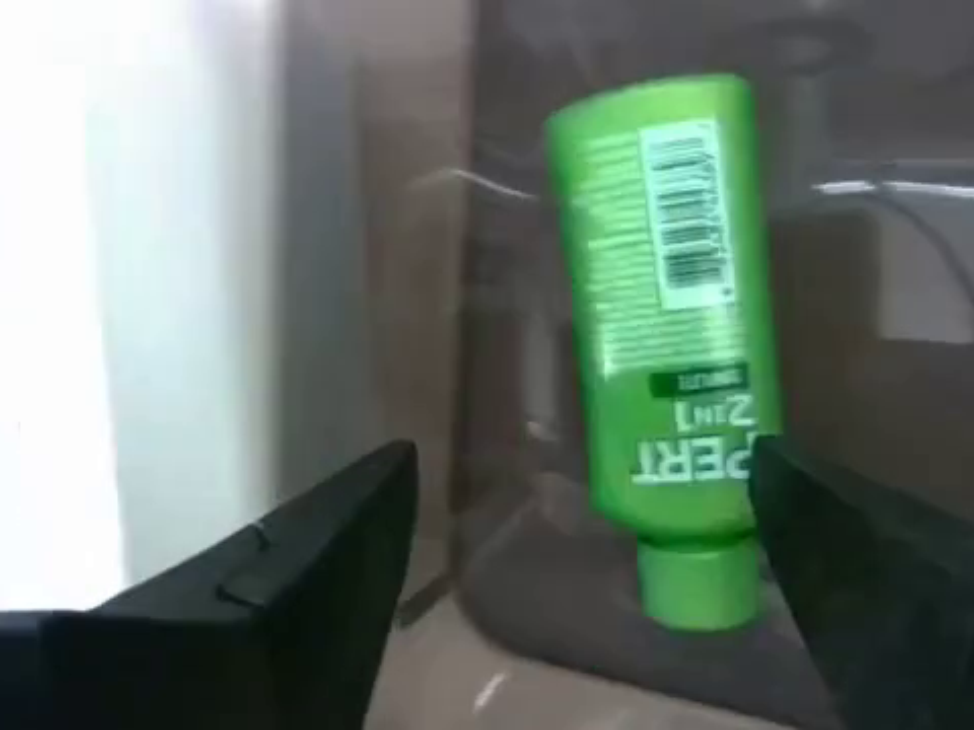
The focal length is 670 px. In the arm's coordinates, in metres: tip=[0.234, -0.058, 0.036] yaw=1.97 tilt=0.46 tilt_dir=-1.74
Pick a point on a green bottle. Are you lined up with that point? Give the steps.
Green bottle: at (672, 323)
Where the gripper would land: (620, 455)
Offset right in the image ≈ 0.009 m
Offset up in the image ≈ 0.023 m
Image right, in the arm's axes = (cos(yaw), sin(yaw)) = (cos(1.97), sin(1.97)) = (-0.389, 0.921)
Image up, in the arm's axes = (-sin(yaw), cos(yaw)) = (-0.921, -0.389)
Move = offset right * image right + offset up * image up = 0.009 * (-0.389, 0.921) + 0.023 * (-0.921, -0.389) = (-0.025, -0.001) m
Goal = tip + move = (0.234, -0.058) + (-0.025, -0.001) = (0.209, -0.059) m
Length of the move = sqrt((-0.025)^2 + (-0.001)^2) = 0.025 m
Lined up (within 0.02 m)? 0.025 >= 0.02, so no
